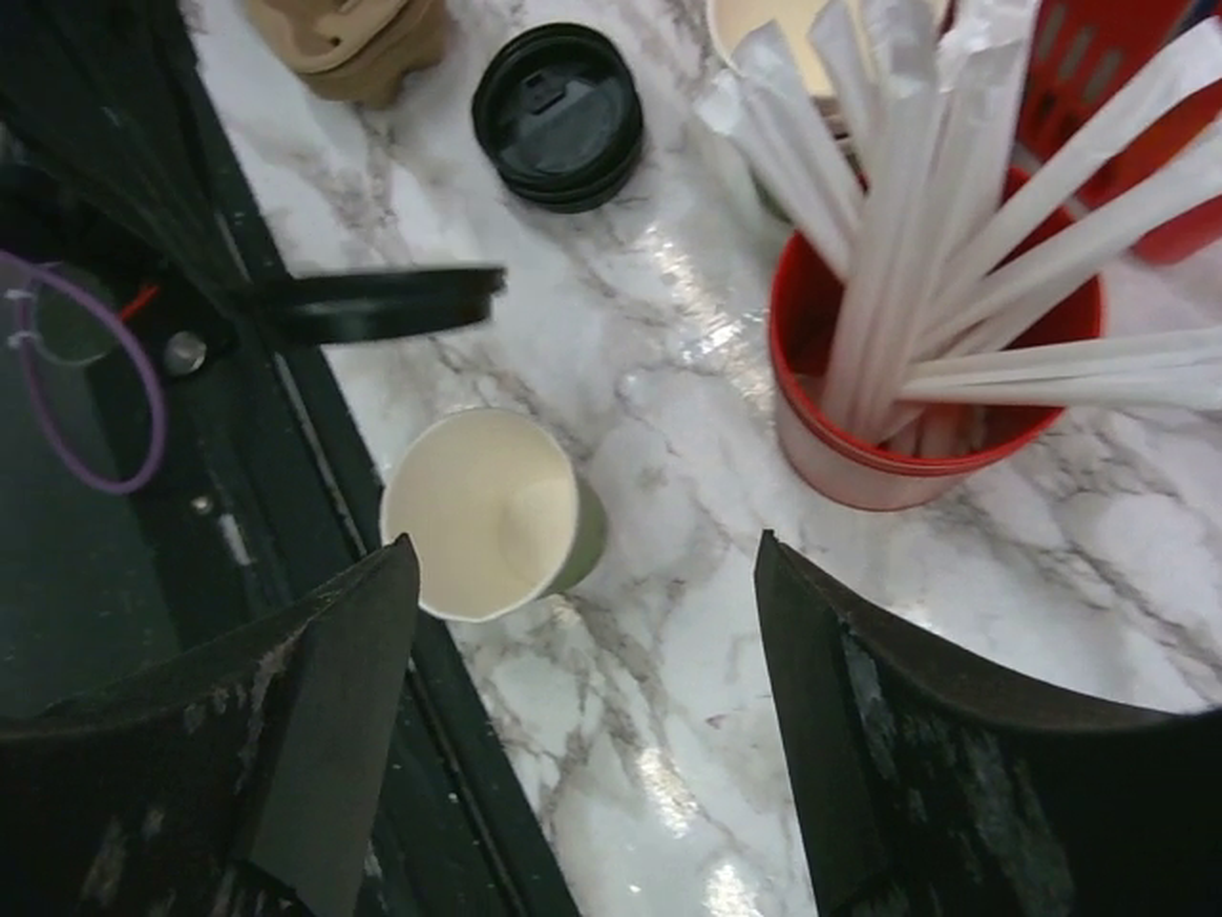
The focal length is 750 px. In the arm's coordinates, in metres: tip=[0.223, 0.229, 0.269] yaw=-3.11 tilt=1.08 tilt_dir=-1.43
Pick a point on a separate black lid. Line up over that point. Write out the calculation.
Separate black lid: pixel (396, 304)
Where the gripper would land: (704, 595)
Gap right in the picture ≈ -0.068 m
Gap up in the picture ≈ 0.080 m
Picture right, in the arm's axes = (cos(yaw), sin(yaw)) = (cos(-3.11), sin(-3.11)) = (-1.000, -0.032)
Picture up, in the arm's axes = (-sin(yaw), cos(yaw)) = (0.032, -1.000)
Move = gap right × picture right + gap up × picture up = -0.068 × (-1.000, -0.032) + 0.080 × (0.032, -1.000) = (0.071, -0.078) m
Goal = tip + move = (0.223, 0.229) + (0.071, -0.078) = (0.294, 0.151) m
Distance to move = √(0.071² + (-0.078)²) = 0.105 m
Already lined up (within 0.02 m)? 0.105 ≥ 0.02, so no
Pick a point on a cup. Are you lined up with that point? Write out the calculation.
Cup: pixel (499, 514)
Where the gripper would land: (704, 595)
Gap right in the picture ≈ -0.112 m
Gap up in the picture ≈ 0.047 m
Picture right, in the arm's axes = (cos(yaw), sin(yaw)) = (cos(-3.11), sin(-3.11)) = (-1.000, -0.032)
Picture up, in the arm's axes = (-sin(yaw), cos(yaw)) = (0.032, -1.000)
Move = gap right × picture right + gap up × picture up = -0.112 × (-1.000, -0.032) + 0.047 × (0.032, -1.000) = (0.114, -0.043) m
Goal = tip + move = (0.223, 0.229) + (0.114, -0.043) = (0.337, 0.186) m
Distance to move = √(0.114² + (-0.043)²) = 0.122 m
Lined up (within 0.02 m)? 0.122 ≥ 0.02, so no
